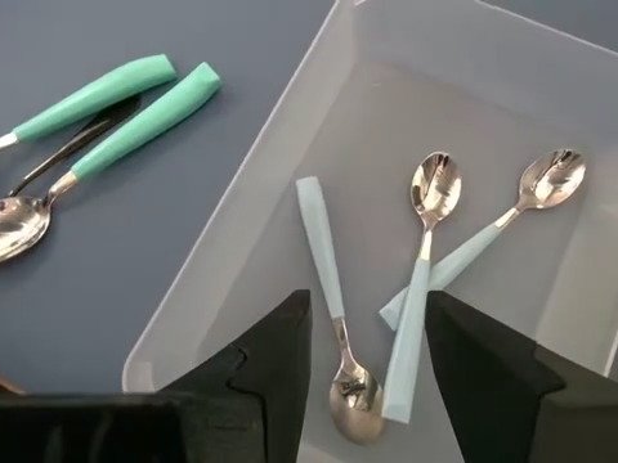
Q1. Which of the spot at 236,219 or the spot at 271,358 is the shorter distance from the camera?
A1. The spot at 271,358.

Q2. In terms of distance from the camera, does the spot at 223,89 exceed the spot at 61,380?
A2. Yes.

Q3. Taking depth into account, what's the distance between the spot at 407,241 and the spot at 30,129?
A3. 25.2 cm.

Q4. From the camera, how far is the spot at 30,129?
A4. 27.9 cm.

